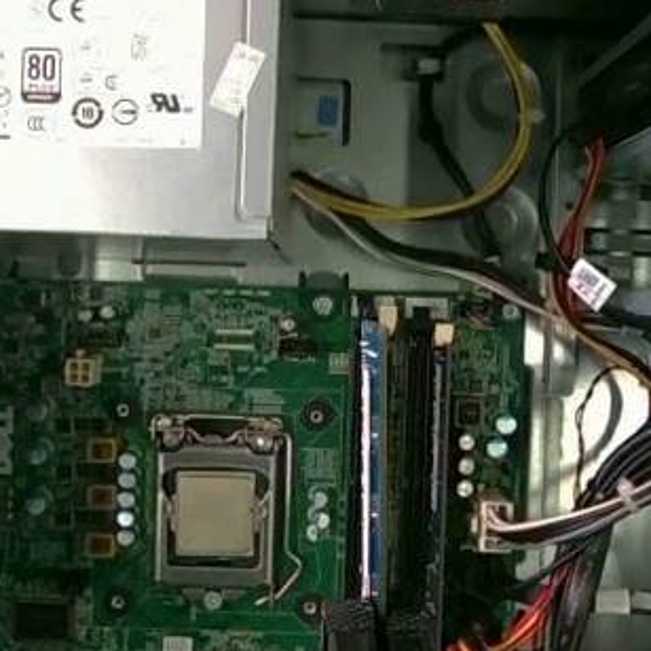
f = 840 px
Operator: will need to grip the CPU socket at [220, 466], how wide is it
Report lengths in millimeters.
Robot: 45 millimeters
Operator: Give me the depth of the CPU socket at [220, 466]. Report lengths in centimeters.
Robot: 32 centimeters
